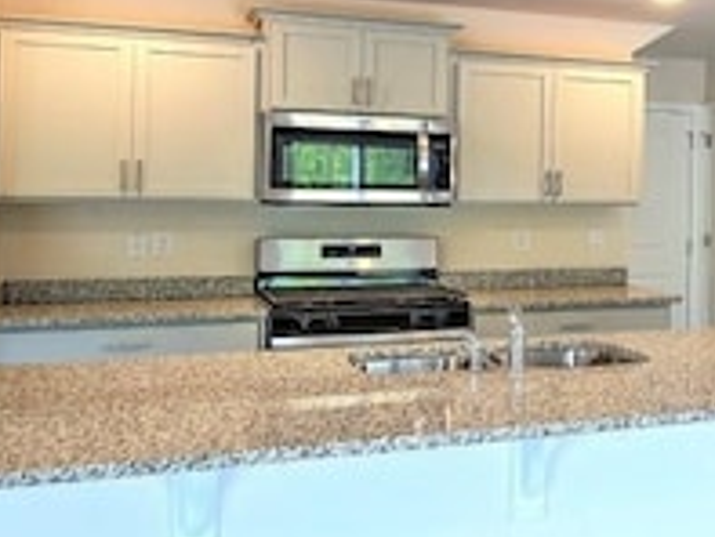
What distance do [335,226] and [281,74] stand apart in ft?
2.85

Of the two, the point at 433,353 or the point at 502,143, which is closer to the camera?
the point at 433,353

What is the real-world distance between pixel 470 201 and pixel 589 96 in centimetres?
80

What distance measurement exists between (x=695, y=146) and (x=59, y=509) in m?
5.23

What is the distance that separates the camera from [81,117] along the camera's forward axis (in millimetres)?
4806

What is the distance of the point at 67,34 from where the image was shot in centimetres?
476

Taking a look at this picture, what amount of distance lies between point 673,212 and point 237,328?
3.37m

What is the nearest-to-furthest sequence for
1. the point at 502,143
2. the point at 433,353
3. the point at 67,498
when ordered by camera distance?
the point at 67,498 → the point at 433,353 → the point at 502,143

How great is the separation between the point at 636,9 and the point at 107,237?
267 centimetres

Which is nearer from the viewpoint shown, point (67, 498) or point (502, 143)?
point (67, 498)

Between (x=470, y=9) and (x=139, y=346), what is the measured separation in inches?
86.1

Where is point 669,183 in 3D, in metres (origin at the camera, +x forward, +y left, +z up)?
(6.84, -2.06, 0.56)

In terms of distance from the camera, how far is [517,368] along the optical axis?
115 inches

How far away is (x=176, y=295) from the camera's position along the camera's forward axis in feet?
17.4

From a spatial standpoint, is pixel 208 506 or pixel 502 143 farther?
pixel 502 143

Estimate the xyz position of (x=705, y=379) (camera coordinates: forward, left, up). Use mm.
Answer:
(2724, -913, -300)

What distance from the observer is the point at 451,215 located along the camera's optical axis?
555 centimetres

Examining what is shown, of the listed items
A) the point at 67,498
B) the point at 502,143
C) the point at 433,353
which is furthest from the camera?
the point at 502,143

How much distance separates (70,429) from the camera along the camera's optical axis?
2.53 m

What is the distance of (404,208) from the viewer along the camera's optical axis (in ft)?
17.8

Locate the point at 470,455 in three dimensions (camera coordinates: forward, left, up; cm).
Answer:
(276, -30, -47)

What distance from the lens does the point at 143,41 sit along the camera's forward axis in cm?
483

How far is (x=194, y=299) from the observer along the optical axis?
5.22 m
